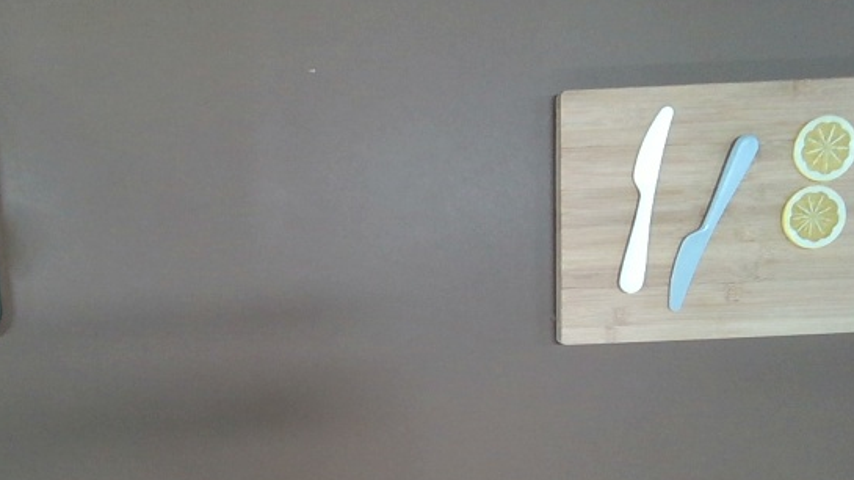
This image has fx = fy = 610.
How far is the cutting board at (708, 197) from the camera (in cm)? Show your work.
True size ≈ 23.8 cm
Endpoints: (704, 85), (714, 337)
Apparent size = √((714 − 704)² + (337 − 85)²) = 252 px
Depth = focal length × true size / apparent size = 610 × 23.8 / 252 = 57.6 cm
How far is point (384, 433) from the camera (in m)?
0.618
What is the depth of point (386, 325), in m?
0.603
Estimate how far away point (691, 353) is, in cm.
60.4
